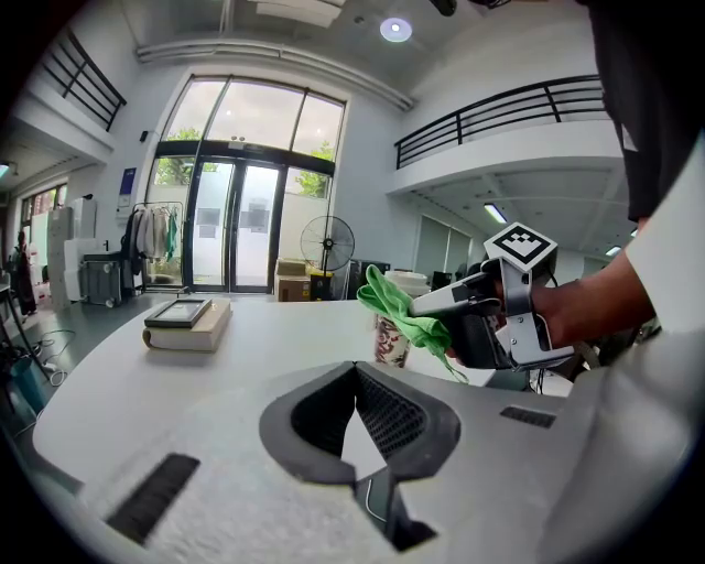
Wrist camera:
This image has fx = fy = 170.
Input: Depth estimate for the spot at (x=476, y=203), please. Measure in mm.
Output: 3225
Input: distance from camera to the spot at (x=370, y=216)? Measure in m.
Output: 3.327
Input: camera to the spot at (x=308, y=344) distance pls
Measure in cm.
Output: 36.3
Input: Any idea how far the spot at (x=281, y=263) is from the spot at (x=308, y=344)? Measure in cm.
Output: 243.8
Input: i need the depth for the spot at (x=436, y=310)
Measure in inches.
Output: 7.3
